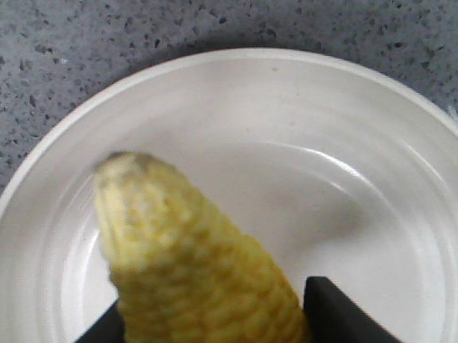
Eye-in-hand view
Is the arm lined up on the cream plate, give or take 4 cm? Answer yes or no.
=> no
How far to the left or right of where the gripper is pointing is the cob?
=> left by 0.2 cm
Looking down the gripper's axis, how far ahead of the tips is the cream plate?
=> 5.4 cm
